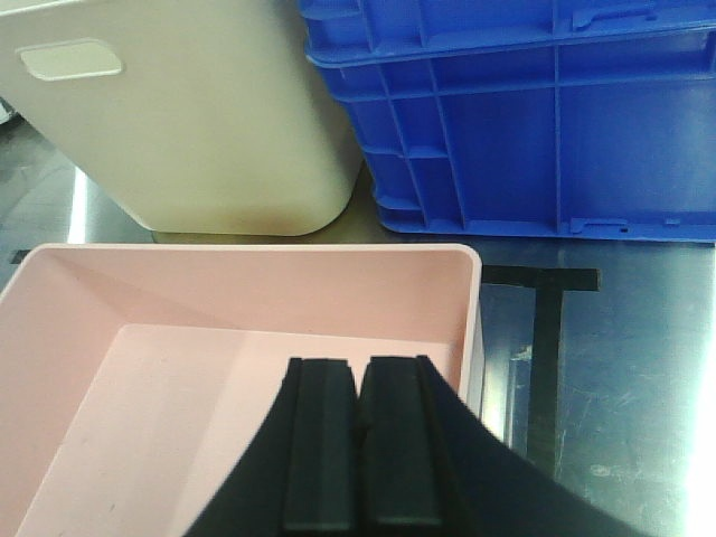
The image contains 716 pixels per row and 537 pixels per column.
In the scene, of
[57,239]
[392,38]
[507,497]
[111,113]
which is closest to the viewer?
[507,497]

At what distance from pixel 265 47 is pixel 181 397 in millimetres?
247

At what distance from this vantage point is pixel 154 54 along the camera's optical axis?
0.32 m

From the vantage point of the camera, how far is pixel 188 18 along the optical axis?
29.3 cm

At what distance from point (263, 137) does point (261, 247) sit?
0.269 feet

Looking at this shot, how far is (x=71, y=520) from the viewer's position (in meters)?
0.36

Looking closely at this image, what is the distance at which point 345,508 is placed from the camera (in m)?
0.07

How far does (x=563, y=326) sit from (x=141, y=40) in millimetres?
303

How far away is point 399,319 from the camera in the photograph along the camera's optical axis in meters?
0.35

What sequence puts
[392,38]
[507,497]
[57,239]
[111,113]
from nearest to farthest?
[507,497] → [392,38] → [111,113] → [57,239]

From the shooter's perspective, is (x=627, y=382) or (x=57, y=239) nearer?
(x=627, y=382)

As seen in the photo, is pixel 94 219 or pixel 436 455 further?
pixel 94 219

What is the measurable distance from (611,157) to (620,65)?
67 millimetres

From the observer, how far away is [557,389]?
0.33m

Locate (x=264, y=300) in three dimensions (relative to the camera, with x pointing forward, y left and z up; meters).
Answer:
(0.374, 0.063, -0.034)

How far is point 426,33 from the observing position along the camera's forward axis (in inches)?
11.49

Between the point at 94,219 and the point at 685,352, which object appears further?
the point at 94,219

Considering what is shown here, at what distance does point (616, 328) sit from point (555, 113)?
0.453 feet

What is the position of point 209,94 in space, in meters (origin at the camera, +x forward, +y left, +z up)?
(0.336, 0.090, 0.094)

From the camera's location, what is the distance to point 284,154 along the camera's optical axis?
0.38 m

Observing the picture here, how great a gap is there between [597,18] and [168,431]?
14.18 inches

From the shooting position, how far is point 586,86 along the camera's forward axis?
293 mm

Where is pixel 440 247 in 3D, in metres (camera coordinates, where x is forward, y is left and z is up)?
(0.290, -0.043, 0.001)
